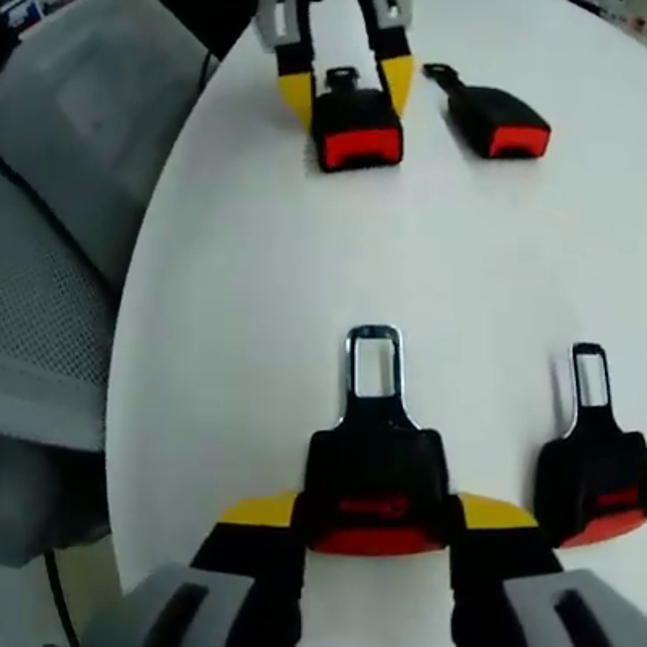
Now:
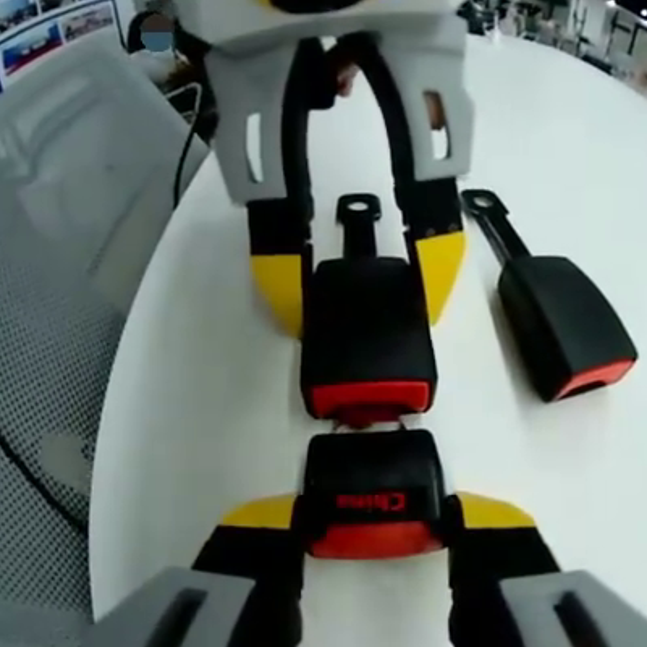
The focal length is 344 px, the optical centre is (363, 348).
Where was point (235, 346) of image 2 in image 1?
[259, 147]
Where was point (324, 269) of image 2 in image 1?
[322, 96]
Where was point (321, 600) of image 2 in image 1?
[324, 273]
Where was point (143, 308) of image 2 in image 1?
[183, 146]
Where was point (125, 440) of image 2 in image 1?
[170, 215]
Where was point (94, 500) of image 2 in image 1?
[136, 264]
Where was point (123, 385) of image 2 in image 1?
[169, 187]
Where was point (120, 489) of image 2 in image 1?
[162, 245]
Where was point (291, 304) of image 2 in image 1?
[304, 106]
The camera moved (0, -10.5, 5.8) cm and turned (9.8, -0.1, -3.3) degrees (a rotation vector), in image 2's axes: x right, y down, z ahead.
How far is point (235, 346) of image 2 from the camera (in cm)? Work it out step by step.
Same point in image 1: (259, 147)
Lens distortion: too large to triangulate
Depth by eye ≈ 16.0 cm
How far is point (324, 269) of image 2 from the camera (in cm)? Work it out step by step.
Same point in image 1: (322, 96)
Lens distortion: too large to triangulate
Depth by eye ≈ 14.8 cm
